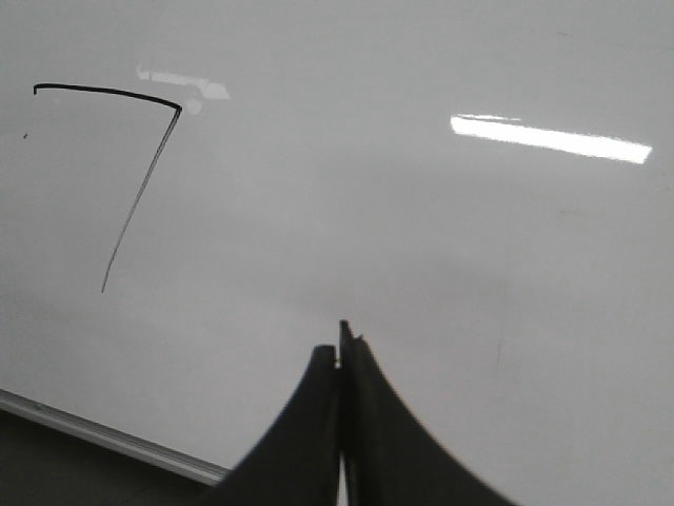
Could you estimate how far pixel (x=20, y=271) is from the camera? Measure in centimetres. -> Depth: 45.0 centimetres.
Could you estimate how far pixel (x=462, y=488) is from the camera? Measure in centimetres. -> Around 6.3 centimetres.
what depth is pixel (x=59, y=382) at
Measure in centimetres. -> Estimated at 45.9 centimetres.
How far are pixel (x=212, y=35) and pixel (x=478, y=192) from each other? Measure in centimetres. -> 21.3 centimetres
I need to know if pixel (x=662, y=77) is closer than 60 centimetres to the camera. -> yes
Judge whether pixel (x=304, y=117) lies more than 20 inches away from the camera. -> no
